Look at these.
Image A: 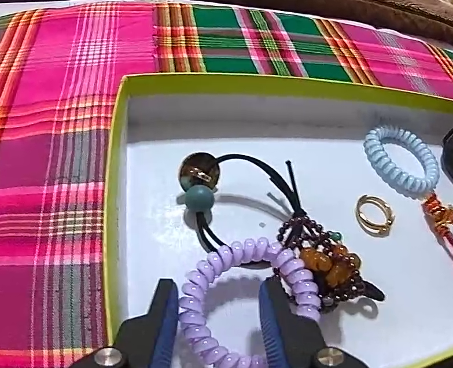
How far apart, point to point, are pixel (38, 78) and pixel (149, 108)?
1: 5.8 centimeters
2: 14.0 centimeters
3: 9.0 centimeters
3
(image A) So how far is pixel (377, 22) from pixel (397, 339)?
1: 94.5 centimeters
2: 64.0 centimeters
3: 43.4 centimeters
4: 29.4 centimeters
3
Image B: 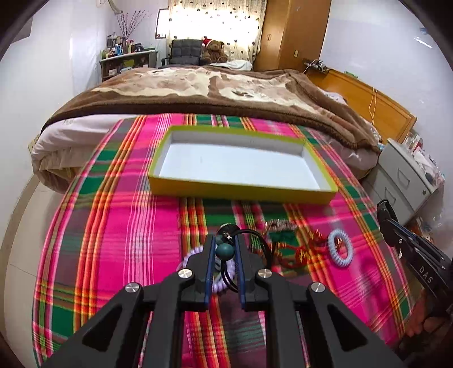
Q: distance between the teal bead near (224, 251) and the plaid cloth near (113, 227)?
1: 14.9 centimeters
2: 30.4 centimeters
1
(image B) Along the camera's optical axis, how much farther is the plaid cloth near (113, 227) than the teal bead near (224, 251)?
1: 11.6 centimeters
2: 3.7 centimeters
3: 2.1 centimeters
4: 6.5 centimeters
4
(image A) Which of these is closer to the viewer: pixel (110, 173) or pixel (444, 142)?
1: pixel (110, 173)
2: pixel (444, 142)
1
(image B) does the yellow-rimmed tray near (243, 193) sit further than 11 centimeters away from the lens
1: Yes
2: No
1
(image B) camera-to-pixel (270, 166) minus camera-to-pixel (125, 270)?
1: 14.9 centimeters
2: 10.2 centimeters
1
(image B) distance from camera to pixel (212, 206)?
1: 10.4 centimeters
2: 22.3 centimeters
2
